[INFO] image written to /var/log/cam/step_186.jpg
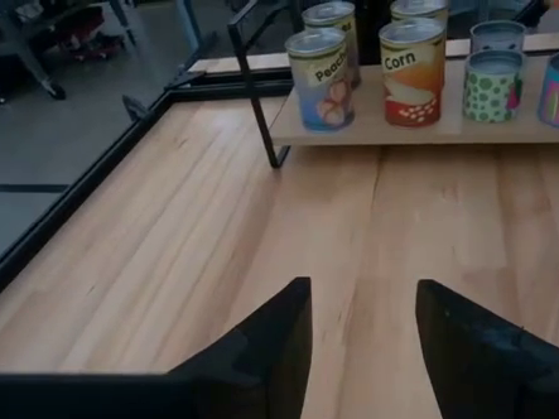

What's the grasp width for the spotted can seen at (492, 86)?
In reality, the spotted can seen at (492, 86) is 0.060 m wide.

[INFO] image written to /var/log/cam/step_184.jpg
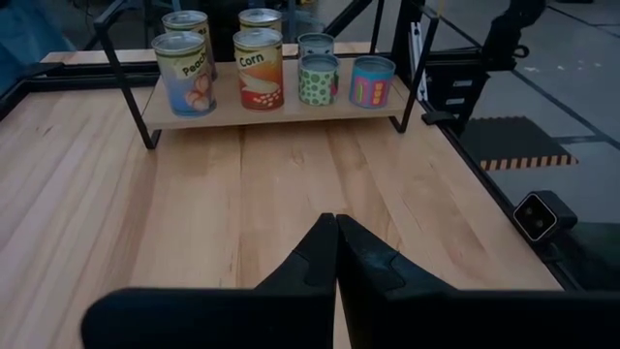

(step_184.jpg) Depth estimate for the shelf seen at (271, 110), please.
Seen from the camera, the shelf seen at (271, 110) lies at a depth of 0.480 m.

